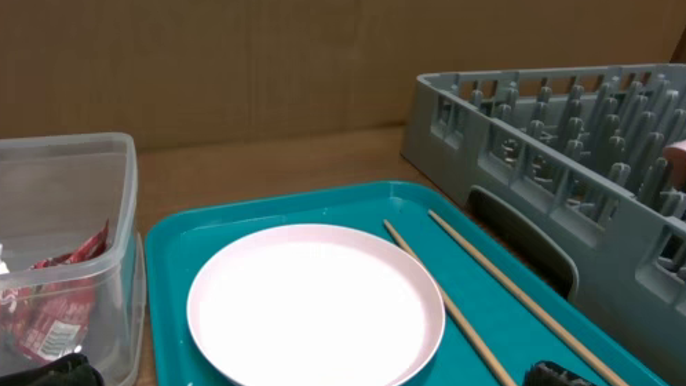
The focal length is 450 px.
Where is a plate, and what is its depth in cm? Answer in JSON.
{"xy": [317, 309], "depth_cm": 34.3}
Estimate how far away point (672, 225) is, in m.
0.29
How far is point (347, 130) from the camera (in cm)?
66.8
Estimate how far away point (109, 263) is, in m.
0.23
